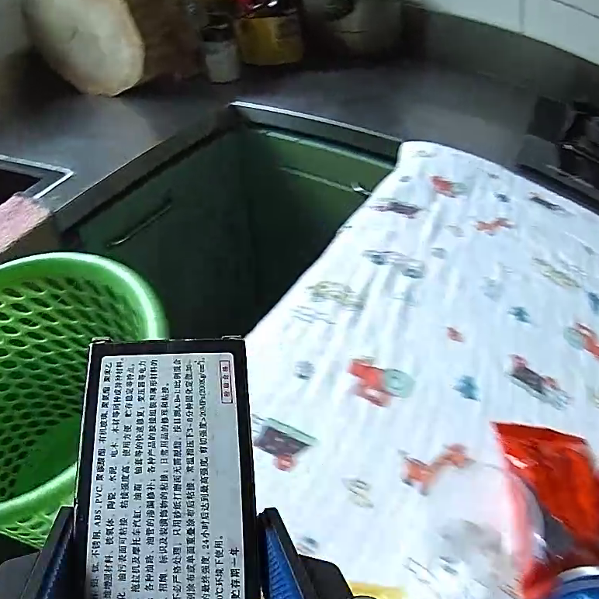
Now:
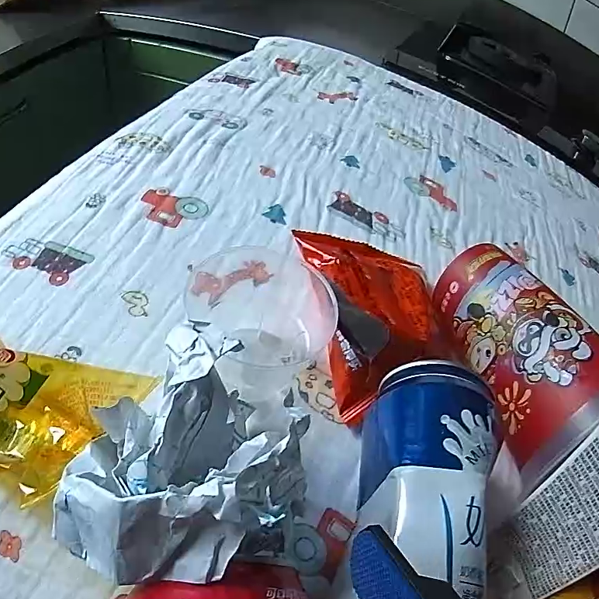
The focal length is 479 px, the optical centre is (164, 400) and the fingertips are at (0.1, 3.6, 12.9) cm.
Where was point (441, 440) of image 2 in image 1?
out of view
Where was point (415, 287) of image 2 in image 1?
[586, 474]
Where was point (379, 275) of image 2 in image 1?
[562, 470]
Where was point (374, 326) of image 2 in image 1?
[560, 531]
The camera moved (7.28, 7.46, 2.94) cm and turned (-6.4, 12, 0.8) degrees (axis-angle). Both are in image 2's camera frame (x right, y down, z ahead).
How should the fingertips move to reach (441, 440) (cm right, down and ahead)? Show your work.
Match in image 1: out of view, so can't triangulate
Depth ≈ 13.8 cm
Right of the camera ≈ 9.1 cm
Down from the camera ≈ 1.3 cm
Offset = (right, down, depth) - fingertips = (9.1, 1.3, 13.8) - (0.1, 3.6, 12.9) = (9.0, -2.3, 0.9) cm
Between the fingers? no
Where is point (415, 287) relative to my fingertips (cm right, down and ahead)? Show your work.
Match in image 1: (586, 474)
Lens distortion: too large to triangulate
Depth ≈ 21.0 cm
Right of the camera ≈ 12.5 cm
Down from the camera ≈ -5.6 cm
Offset = (right, down, depth) - fingertips = (12.5, -5.6, 21.0) - (0.1, 3.6, 12.9) = (12.4, -9.2, 8.1) cm
Between the fingers? no
